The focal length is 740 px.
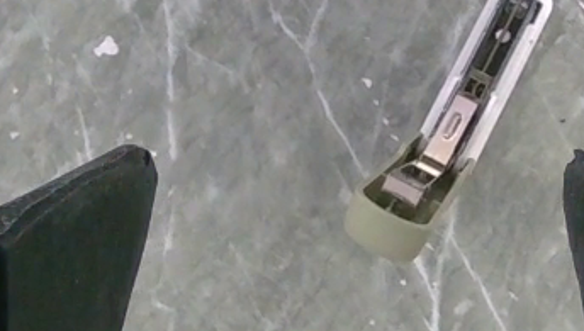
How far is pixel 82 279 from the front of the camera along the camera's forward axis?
124mm

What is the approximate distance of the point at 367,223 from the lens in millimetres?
240

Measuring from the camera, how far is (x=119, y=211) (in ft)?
0.454

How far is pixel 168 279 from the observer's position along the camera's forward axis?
0.368 meters

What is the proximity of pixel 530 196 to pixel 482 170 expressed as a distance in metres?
0.025

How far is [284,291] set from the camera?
0.355 meters

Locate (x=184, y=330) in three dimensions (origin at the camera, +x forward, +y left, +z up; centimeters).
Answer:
(36.4, 4.8, -7.6)

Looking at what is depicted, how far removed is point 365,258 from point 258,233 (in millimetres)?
53

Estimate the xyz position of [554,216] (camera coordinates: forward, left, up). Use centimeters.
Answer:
(33.2, -12.2, -2.4)

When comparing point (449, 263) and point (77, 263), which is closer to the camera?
point (77, 263)

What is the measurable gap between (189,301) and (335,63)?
0.133 m

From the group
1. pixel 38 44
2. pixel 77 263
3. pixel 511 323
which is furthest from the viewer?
pixel 38 44

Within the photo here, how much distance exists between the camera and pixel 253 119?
0.367m

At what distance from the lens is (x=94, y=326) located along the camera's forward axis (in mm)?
130

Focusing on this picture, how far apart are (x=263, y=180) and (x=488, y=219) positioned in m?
0.108

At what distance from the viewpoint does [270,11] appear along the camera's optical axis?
371 mm

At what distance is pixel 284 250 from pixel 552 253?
12.5 cm

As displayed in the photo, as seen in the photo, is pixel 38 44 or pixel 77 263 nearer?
pixel 77 263

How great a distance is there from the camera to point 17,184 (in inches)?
15.34

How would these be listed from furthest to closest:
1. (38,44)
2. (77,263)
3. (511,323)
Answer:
(38,44) → (511,323) → (77,263)

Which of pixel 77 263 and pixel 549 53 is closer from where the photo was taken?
pixel 77 263

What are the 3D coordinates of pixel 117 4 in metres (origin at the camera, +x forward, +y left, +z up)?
(0.389, 0.089, 0.085)

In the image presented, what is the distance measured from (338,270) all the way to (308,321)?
0.088 ft
